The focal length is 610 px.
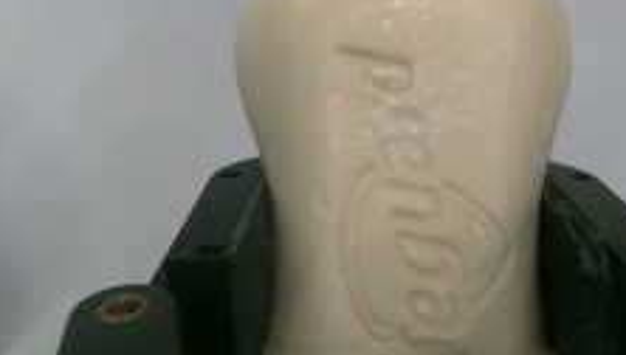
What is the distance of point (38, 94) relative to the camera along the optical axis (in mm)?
210

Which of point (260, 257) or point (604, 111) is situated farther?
point (604, 111)

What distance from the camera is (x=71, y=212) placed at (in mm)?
198

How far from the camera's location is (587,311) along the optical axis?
0.079m

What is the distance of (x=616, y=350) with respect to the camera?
2.92 inches

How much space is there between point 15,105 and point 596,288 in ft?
0.629

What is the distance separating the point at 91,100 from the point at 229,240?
145mm

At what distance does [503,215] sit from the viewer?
89mm

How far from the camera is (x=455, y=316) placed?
8.8cm

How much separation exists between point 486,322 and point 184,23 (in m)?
0.161

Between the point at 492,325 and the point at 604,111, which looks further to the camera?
the point at 604,111

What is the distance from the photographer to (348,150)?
0.091 meters

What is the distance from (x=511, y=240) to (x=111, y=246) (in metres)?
0.140

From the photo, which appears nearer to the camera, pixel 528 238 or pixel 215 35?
pixel 528 238

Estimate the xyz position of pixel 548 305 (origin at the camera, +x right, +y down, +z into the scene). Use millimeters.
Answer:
(37, 20, 91)

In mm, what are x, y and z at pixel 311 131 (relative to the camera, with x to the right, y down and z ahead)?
(0, -7, 92)

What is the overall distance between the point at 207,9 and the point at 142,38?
0.024 metres

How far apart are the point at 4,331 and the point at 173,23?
0.112 m

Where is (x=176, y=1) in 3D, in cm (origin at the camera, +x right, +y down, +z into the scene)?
(-4.6, -5.9, 21.7)

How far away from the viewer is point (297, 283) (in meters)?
0.093

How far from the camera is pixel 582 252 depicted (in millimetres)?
81
